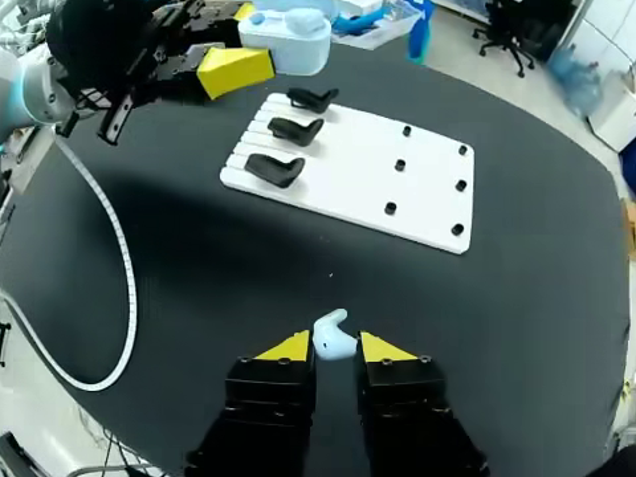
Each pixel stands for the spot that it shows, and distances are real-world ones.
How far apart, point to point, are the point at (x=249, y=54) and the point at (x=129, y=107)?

3.6 inches

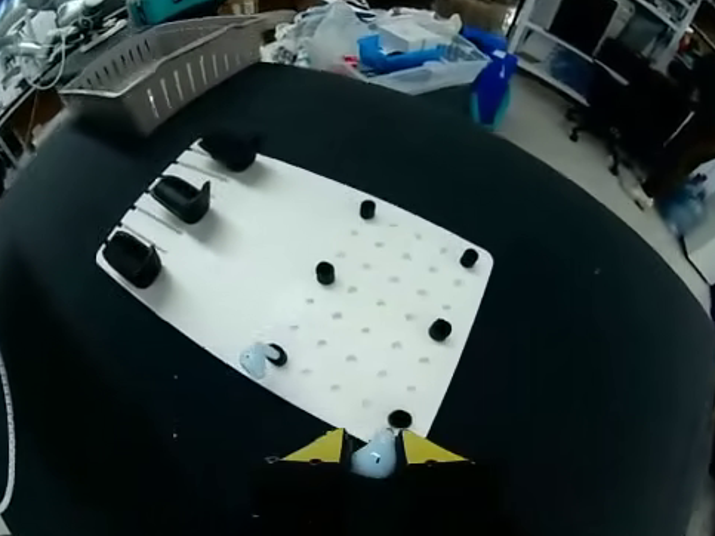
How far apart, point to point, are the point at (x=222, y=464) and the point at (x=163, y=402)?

2.3 inches

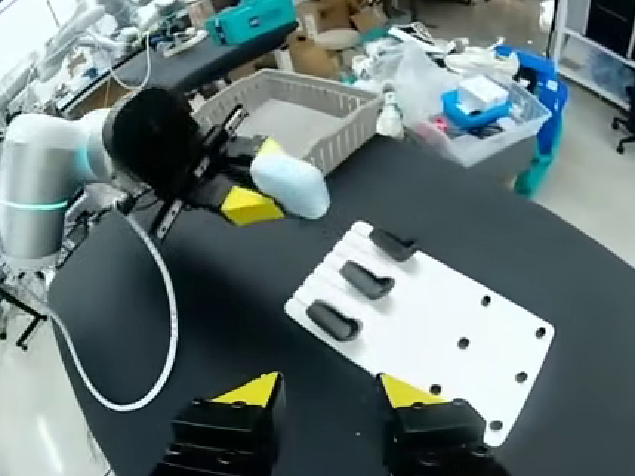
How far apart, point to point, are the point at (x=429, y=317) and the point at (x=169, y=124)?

12.8 inches

